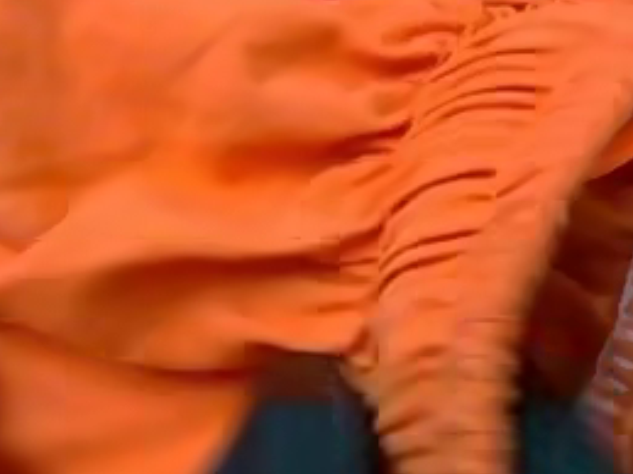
- Please report the distance between the lens and the spot at pixel x=252, y=267. A rough figure will do. Use a full sentence.
- The spot at pixel x=252, y=267 has a depth from the camera of 9 cm.
- The spot at pixel x=223, y=76 is less than 5.7 cm from camera, true?
- Nope
- Using depth, how far is the spot at pixel x=106, y=321 from the spot at pixel x=25, y=123? A rough figure will do. Use a full sentence.
- A straight line from the spot at pixel x=106, y=321 to the spot at pixel x=25, y=123 would be 2 cm long.
- distance camera the spot at pixel x=179, y=357
A rough figure will do. Use a full sentence.
- From the lens, the spot at pixel x=179, y=357 is about 9 cm away.
- distance from the spot at pixel x=223, y=76 to the spot at pixel x=179, y=357? A rough figure will do. Use a full sentence.
- The distance separating the spot at pixel x=223, y=76 and the spot at pixel x=179, y=357 is roughly 3 cm.
- Depth reading at the spot at pixel x=106, y=321? A rough figure will do. Use a full sentence.
- The spot at pixel x=106, y=321 has a depth from the camera of 9 cm.
